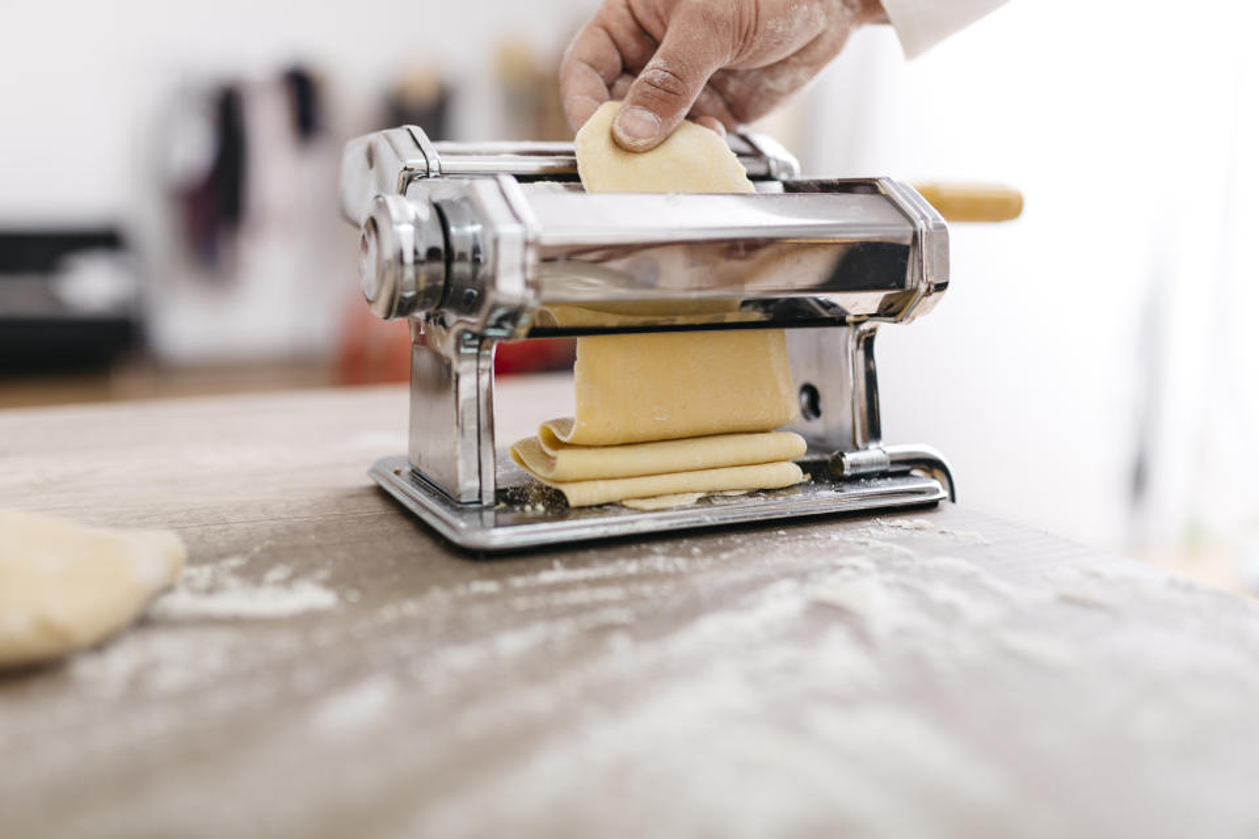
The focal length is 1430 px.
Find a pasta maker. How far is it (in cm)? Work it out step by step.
Pixel: (635, 278)
Edge pixels: (362, 289), (929, 310)
Size in pixels = sqrt((929 - 362)^2 + (310 - 289)^2) = 567 px
Physical size ≈ 20.1 cm
Distance from the camera = focal length * physical size / size in pixels = 1430 * 20.1 / 567 = 50.7 cm
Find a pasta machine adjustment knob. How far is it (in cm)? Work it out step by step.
Pixel: (401, 257)
Edge pixels: (400, 195), (403, 316)
Size in pixels = sqrt((403 - 400)^2 + (316 - 195)^2) = 121 px
Physical size ≈ 4.0 cm
Distance from the camera = focal length * physical size / size in pixels = 1430 * 4.0 / 121 = 47.3 cm
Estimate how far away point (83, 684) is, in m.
0.388
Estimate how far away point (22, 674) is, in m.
0.391
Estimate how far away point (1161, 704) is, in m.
0.383
